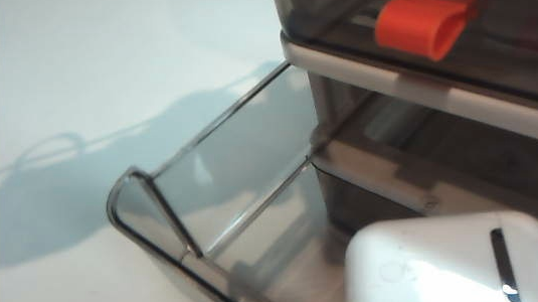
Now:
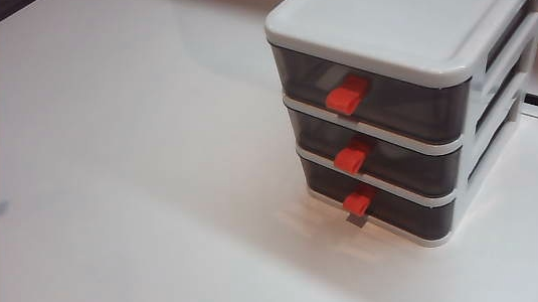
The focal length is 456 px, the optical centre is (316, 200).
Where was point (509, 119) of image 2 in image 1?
out of view
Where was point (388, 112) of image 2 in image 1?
out of view
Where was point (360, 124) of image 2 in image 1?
[452, 94]
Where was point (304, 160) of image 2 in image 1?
[323, 174]
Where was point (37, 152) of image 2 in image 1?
out of view
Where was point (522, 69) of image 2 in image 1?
out of view
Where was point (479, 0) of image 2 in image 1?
out of view
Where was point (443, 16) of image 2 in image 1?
out of view
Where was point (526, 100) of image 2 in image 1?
out of view
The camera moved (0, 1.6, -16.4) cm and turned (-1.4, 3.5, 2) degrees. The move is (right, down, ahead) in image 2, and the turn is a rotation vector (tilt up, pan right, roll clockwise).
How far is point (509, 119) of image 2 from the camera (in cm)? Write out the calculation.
Same point in image 1: out of view, so can't triangulate
Estimated depth ≈ 39.2 cm
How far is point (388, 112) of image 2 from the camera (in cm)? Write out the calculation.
Same point in image 1: out of view, so can't triangulate
Estimated depth ≈ 26.9 cm
